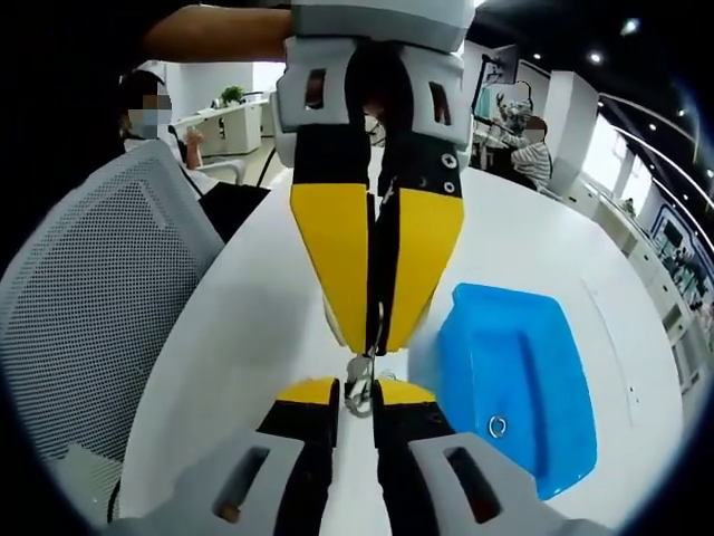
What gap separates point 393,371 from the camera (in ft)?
0.548

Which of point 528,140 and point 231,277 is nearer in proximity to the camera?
point 231,277

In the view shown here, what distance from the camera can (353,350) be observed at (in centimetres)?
6.3

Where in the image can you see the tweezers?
(359, 386)

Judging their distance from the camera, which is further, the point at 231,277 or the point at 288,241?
the point at 288,241

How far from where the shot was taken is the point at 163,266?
7.22 inches

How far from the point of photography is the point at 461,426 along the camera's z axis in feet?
0.374

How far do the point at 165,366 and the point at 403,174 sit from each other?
0.216 m

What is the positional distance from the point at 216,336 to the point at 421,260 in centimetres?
18.0

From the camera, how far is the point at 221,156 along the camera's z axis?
268.5cm

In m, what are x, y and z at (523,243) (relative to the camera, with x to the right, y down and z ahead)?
(0.286, -0.050, 0.334)

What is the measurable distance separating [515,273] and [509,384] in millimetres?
172

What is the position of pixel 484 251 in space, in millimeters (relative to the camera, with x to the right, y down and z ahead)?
(177, -30, 297)

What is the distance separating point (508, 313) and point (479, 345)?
40 millimetres

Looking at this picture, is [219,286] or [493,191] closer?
[219,286]

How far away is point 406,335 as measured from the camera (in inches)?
2.50

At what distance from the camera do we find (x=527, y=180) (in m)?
1.517

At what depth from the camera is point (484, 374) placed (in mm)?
165
